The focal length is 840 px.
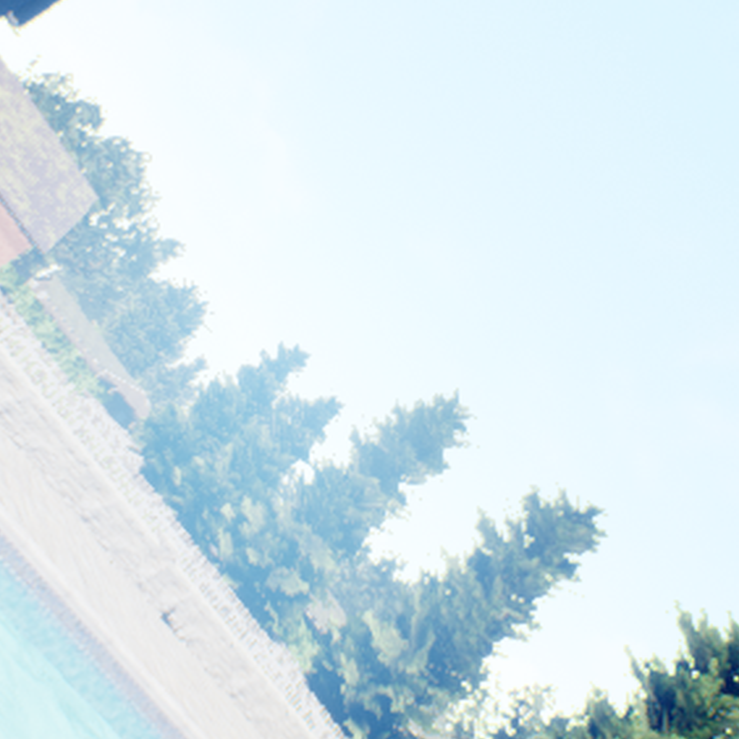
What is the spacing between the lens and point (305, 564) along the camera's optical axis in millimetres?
34528

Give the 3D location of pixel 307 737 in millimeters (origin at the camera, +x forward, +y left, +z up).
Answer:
(18036, 1385, -7705)

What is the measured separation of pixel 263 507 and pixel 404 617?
28.2 ft

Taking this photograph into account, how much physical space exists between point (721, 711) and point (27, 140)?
38139 millimetres

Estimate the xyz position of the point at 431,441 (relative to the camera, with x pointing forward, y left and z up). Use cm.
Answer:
(3669, -248, -303)

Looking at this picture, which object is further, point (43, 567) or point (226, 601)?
point (226, 601)

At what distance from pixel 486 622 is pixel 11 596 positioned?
19655 mm

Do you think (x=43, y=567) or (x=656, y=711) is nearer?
(x=43, y=567)

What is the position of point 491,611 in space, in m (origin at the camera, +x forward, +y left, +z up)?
(27.19, -3.69, -7.55)

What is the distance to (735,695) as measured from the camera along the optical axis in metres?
24.0

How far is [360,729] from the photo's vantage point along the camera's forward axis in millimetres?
25495

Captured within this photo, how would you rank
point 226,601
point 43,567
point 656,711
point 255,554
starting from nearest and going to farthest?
point 43,567 → point 226,601 → point 656,711 → point 255,554

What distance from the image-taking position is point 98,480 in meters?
14.6

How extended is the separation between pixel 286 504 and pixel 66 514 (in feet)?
71.6

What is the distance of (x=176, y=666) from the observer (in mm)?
13338

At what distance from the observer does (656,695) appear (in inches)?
947

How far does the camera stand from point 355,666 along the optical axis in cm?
2620

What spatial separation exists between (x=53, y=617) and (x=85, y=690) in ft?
3.53

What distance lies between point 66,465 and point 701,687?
58.3ft

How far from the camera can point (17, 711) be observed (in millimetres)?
9661

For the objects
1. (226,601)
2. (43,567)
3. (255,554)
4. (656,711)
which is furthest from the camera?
(255,554)

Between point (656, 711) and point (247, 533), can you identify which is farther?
point (247, 533)

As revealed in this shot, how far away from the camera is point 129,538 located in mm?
15091
